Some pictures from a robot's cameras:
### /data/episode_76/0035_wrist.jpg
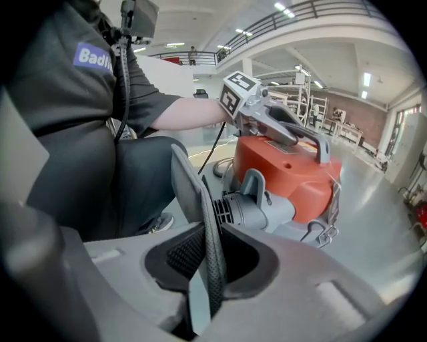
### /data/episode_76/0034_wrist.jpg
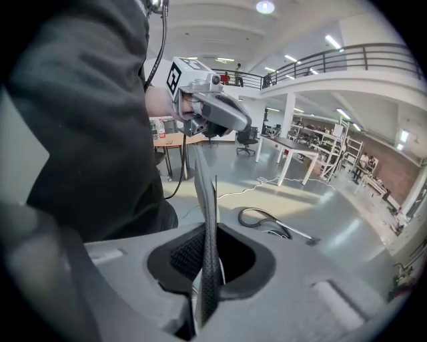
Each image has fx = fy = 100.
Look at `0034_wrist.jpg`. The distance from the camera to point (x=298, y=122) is 271.4 centimeters.
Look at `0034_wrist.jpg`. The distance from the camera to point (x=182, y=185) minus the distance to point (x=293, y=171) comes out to -51.7 centimeters.
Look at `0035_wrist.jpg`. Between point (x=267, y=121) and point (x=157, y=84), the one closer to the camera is point (x=267, y=121).
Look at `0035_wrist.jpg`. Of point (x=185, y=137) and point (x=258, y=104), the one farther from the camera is point (x=185, y=137).
